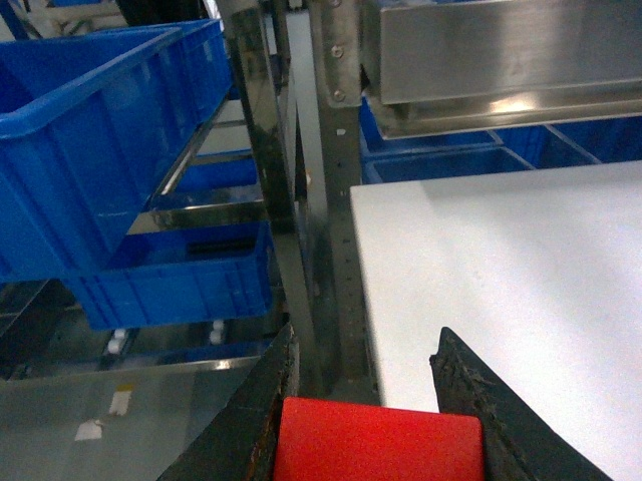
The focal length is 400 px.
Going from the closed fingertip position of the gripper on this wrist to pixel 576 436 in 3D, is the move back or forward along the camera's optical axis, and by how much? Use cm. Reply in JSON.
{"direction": "forward", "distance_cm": 14.8}

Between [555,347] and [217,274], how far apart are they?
68.0cm

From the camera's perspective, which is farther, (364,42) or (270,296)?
(270,296)

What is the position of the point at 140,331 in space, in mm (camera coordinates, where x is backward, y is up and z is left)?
(-1090, -226, 516)

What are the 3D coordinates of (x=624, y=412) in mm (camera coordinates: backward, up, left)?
(-256, -105, -189)

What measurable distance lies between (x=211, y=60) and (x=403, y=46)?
68.0 cm

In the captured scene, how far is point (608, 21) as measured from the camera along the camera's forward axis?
311 mm

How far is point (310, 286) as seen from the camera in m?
0.70

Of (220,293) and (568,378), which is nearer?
(568,378)

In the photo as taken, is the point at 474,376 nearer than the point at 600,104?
Yes

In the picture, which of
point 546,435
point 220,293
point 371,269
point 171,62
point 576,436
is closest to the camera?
point 546,435

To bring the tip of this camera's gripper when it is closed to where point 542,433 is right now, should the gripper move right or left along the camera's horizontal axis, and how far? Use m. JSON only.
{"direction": "right", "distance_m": 0.026}

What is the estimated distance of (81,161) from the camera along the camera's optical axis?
380 mm

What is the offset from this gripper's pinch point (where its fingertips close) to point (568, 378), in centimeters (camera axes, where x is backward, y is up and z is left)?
(-17.3, -6.7, -15.5)

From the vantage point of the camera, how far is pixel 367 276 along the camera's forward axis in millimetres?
353

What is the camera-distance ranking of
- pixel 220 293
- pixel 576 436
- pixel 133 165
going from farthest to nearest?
pixel 220 293
pixel 133 165
pixel 576 436

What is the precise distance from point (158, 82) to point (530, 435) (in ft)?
2.21

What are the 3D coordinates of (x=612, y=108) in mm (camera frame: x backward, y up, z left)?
(-379, 133, -268)

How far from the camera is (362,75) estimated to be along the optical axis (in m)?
0.47

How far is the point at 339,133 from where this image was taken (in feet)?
1.73

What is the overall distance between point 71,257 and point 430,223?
1.205ft

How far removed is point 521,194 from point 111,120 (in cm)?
45.3

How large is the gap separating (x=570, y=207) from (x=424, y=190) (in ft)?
0.48

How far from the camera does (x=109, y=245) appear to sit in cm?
43.1

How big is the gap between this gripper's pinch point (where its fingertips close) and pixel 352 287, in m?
0.66

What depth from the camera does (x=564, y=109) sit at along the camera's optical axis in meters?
0.37

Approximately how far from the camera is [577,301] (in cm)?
32.4
